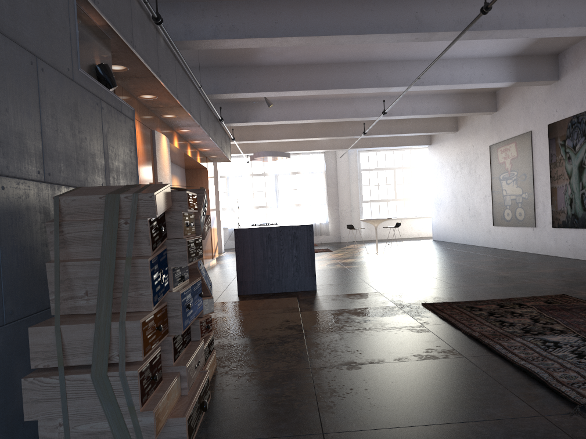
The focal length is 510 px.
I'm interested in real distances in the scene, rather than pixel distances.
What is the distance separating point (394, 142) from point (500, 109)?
20.0 ft

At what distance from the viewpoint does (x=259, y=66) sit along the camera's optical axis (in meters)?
9.75

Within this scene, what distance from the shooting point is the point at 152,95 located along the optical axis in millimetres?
6640

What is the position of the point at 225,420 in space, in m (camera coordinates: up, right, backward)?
(-1.07, -0.36, -2.73)

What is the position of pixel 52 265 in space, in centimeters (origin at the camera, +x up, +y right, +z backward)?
(-21, -109, -239)

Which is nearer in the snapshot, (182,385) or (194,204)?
(182,385)

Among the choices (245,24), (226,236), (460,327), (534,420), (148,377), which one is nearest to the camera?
(148,377)

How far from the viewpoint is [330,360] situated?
147 inches

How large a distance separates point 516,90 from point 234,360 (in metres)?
10.4

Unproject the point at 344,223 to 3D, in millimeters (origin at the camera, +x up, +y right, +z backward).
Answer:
(-169, 2130, -21095)

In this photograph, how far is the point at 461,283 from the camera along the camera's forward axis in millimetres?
7198

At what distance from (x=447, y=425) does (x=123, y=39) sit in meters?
4.04

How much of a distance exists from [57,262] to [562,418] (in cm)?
248

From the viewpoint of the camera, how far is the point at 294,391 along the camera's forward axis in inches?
122

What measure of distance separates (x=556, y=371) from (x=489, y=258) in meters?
8.00

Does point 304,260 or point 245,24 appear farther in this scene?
point 304,260

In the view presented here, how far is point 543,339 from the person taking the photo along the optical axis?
3.85m

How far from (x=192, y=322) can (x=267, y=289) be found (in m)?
4.41

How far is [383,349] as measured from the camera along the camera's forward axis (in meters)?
3.93

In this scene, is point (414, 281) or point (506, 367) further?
point (414, 281)

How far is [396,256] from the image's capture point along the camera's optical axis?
12438 mm

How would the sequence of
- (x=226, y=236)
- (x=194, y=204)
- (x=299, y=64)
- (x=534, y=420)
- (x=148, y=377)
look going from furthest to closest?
(x=226, y=236)
(x=299, y=64)
(x=194, y=204)
(x=534, y=420)
(x=148, y=377)

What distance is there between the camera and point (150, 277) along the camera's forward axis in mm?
2411
